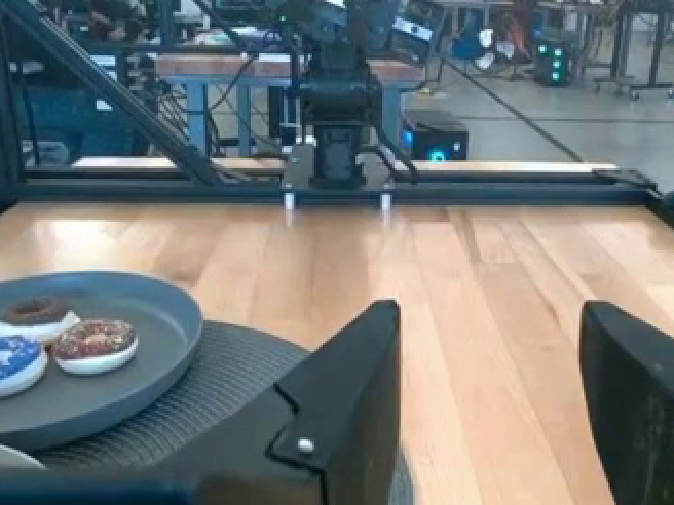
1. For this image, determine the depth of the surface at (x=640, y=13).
4.24 meters
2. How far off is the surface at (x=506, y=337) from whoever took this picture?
0.48 meters
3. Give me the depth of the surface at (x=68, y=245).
0.65 meters
